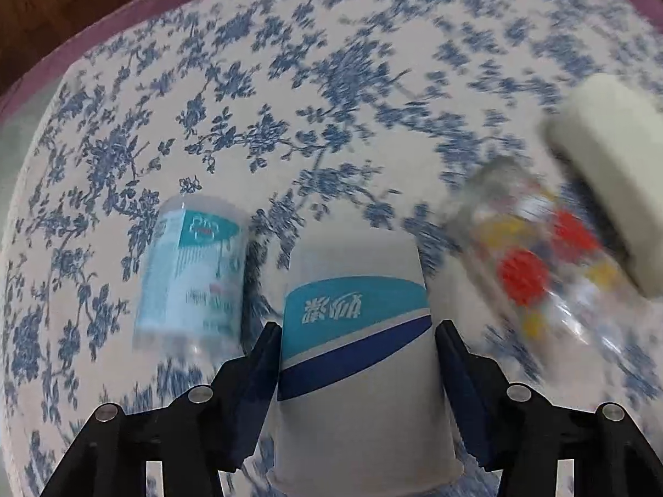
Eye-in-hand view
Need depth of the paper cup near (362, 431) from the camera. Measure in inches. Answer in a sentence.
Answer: The paper cup near (362, 431) is at a depth of 3.3 in.
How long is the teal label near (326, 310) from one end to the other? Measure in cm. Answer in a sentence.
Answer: Measured end to end, the teal label near (326, 310) is approximately 4.5 cm.
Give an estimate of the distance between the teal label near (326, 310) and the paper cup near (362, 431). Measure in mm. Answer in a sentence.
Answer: The distance separating the teal label near (326, 310) and the paper cup near (362, 431) is roughly 38 mm.
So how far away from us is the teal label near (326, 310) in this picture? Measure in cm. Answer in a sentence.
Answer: From the lens, the teal label near (326, 310) is about 10.1 cm away.
